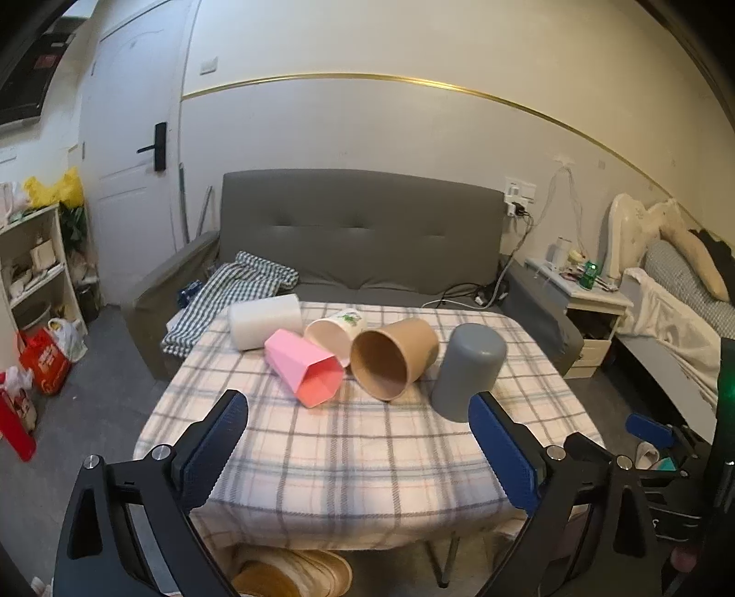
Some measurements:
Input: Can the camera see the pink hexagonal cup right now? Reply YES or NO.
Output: YES
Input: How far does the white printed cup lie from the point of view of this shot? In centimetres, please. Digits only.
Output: 35.9
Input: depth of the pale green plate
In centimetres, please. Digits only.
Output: No pale green plate visible
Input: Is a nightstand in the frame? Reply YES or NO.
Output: YES
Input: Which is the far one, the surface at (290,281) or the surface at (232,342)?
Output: surface at (290,281)
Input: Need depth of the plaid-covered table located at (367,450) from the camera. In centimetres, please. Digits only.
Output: 26.6
